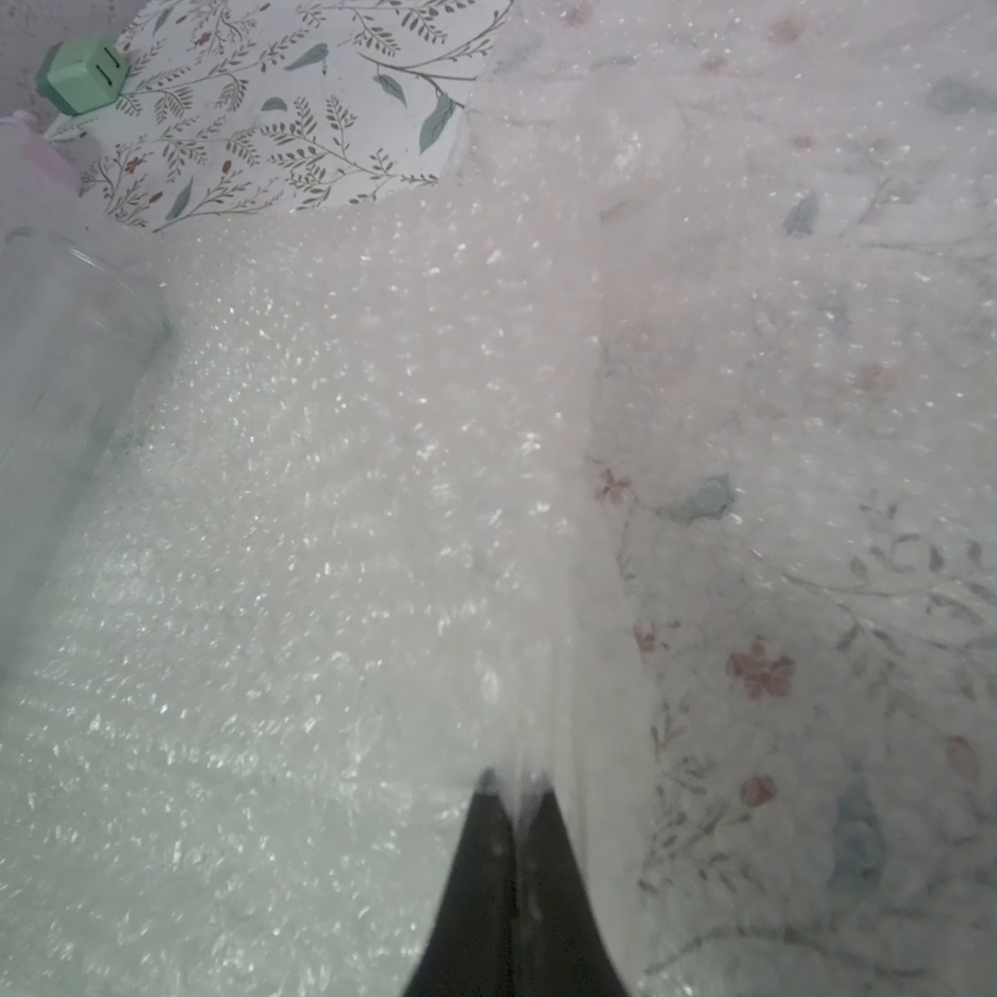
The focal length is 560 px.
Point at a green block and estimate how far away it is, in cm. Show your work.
Location: (81, 74)
Edges: (38, 90), (123, 60)
Apparent size = √((123 - 38)² + (90 - 60)²) = 90 px
True size ≈ 6.1 cm
Distance = focal length × true size / apparent size = 560 × 6.1 / 90 = 38.0 cm
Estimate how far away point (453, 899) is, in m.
0.07
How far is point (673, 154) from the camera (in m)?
0.24
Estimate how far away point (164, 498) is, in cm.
23.6
